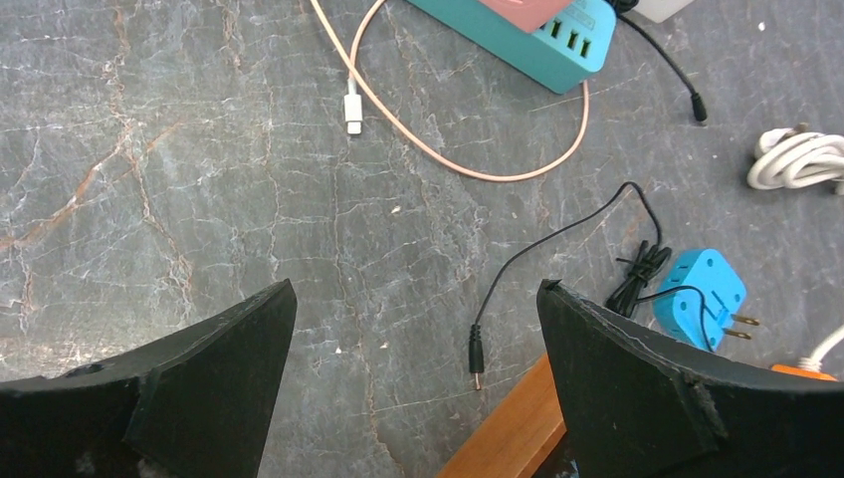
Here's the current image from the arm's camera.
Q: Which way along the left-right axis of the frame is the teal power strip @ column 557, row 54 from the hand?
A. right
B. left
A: A
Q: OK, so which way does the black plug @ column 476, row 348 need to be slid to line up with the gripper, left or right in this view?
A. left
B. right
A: A
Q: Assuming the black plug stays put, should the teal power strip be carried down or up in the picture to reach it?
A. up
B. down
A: B
